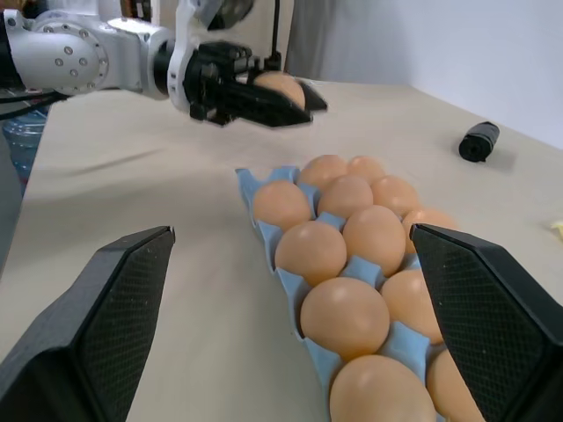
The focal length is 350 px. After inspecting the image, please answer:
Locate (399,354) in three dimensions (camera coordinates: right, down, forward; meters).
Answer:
(0.060, 0.070, 0.167)

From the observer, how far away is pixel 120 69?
27.8 centimetres

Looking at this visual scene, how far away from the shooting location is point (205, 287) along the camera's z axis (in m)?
0.226

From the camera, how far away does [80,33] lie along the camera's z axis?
253 mm

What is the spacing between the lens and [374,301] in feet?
0.565

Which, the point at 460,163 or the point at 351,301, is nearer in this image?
the point at 351,301

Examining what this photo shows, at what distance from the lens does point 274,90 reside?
264 millimetres

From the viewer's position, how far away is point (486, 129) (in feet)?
1.732

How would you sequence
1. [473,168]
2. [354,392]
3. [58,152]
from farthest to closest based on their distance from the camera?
[473,168]
[58,152]
[354,392]

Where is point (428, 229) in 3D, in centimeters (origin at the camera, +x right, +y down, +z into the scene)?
(4.2, 0.5, 9.5)

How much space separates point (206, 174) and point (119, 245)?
0.903 ft

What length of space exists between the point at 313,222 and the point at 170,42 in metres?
0.193

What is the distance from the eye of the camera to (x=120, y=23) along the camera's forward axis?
27.4cm

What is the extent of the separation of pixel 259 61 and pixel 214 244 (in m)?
0.170

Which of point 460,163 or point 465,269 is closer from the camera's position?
point 465,269

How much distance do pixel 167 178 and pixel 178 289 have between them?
144 millimetres

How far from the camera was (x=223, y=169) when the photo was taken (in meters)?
0.364

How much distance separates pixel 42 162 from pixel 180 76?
6.67 inches

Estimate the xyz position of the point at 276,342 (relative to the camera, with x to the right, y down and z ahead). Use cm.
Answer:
(0.0, 7.6, 19.9)

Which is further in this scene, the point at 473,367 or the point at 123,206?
the point at 123,206

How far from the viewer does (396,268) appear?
22.5cm

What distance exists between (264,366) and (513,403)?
140 millimetres

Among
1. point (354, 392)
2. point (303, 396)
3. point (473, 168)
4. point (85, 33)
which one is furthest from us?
point (473, 168)
